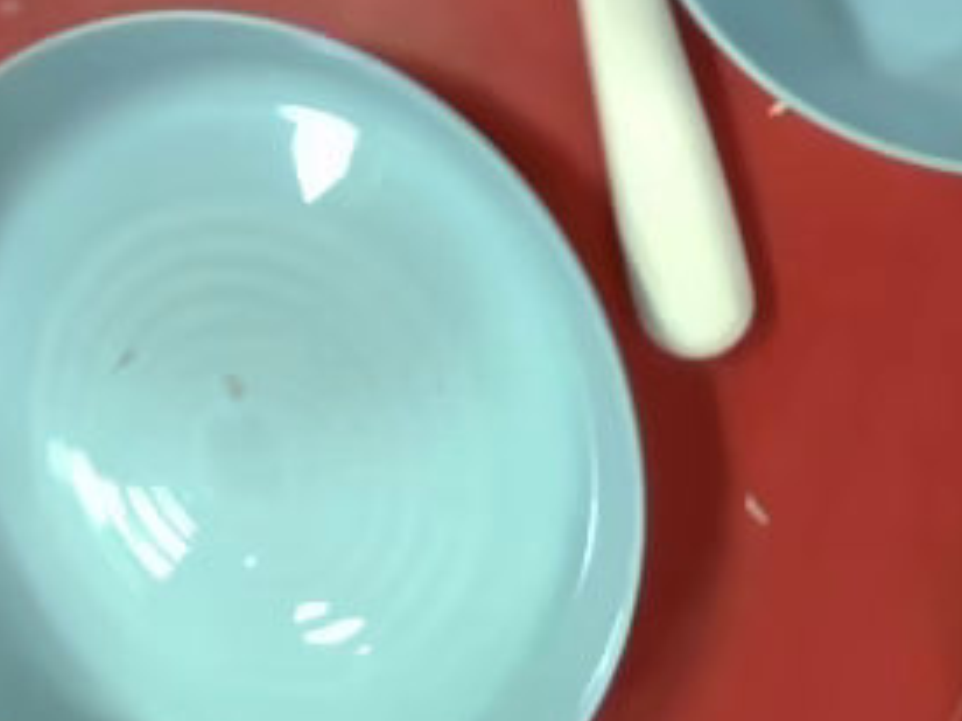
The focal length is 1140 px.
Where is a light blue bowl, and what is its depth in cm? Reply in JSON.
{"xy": [243, 453], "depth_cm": 25.1}
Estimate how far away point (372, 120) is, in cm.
22.5
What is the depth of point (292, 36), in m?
0.214
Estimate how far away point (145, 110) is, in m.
0.240
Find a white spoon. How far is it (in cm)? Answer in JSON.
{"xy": [669, 183], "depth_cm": 20.5}
